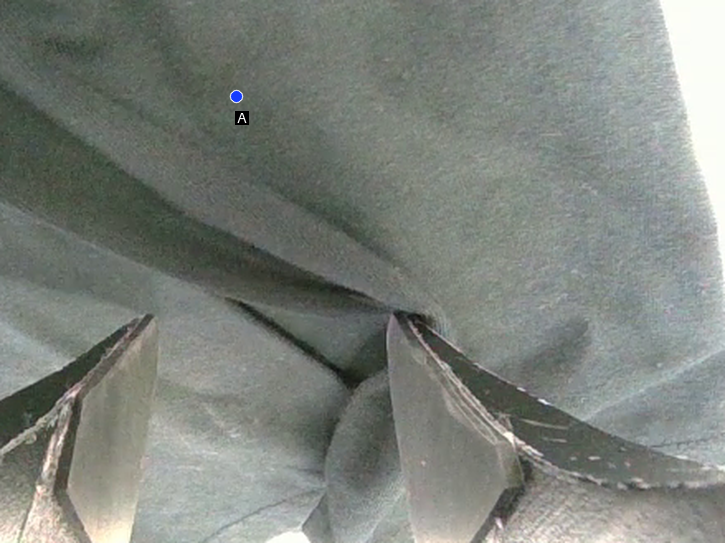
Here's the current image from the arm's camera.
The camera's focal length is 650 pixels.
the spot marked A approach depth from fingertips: 2 centimetres
